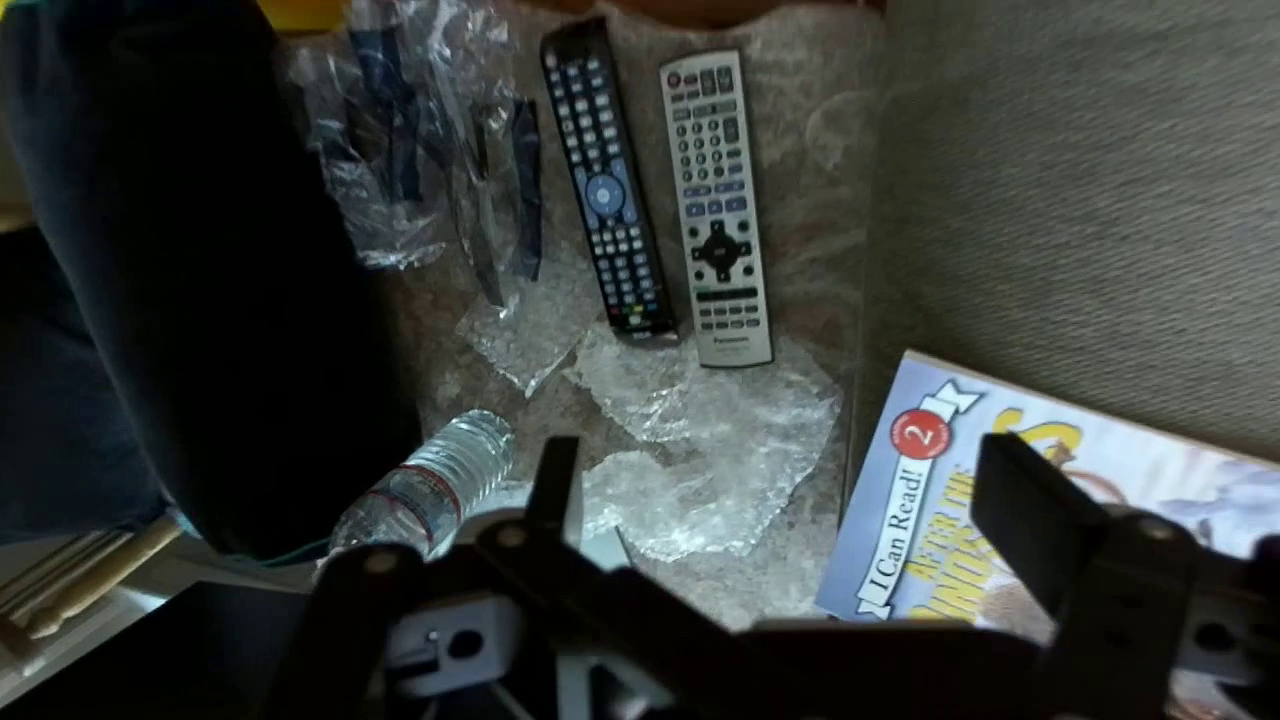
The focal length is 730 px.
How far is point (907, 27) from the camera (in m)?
0.327
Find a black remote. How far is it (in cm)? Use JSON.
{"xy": [603, 195], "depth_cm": 47.3}
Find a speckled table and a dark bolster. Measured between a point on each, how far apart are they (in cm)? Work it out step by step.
Speckled table: pixel (816, 270), depth ≈ 47.3 cm
Dark bolster: pixel (211, 299), depth ≈ 48.5 cm
Gap in the image plane ≈ 39.7 cm
Depth gap = 48.5 - 47.3 = 1.2 cm
Straight-line distance = √(gap in the image plane² + depth gap²) = √(39.7² + 1.2²) = 39.7 cm
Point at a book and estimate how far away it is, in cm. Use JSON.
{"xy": [931, 499], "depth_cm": 34.1}
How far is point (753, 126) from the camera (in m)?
0.450
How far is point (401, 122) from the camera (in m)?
0.489
